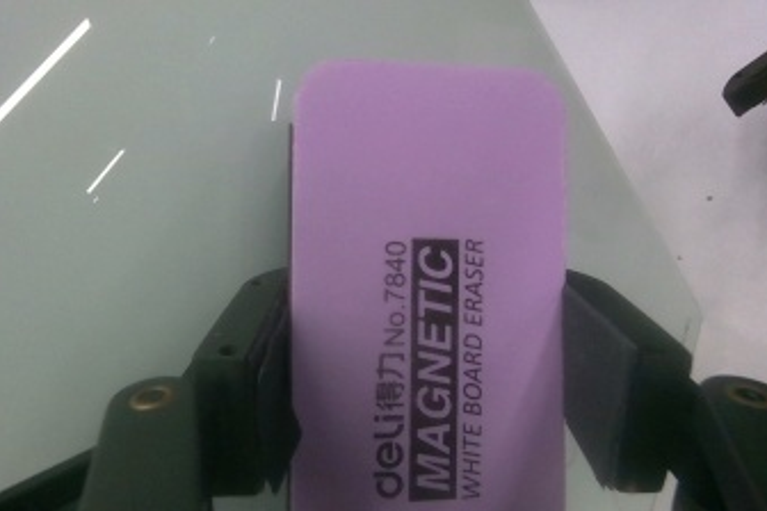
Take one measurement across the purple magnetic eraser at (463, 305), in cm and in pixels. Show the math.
Actual size ~ 4.6 cm
Edges: (290, 304), (557, 306)
Size in the image = sqrt((557 - 290)**2 + (306 - 304)**2) = 267 px
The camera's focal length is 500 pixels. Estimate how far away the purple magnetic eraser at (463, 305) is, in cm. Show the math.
Depth = focal length * actual size / size in the image = 500 * 4.6 / 267 = 8.6 cm
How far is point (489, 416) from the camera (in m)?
0.083
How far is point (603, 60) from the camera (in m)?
0.390
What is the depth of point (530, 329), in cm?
8.5
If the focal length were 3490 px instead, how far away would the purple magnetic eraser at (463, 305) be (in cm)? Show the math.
Depth = focal length * actual size / size in the image = 3490 * 4.6 / 267 = 60.1 cm
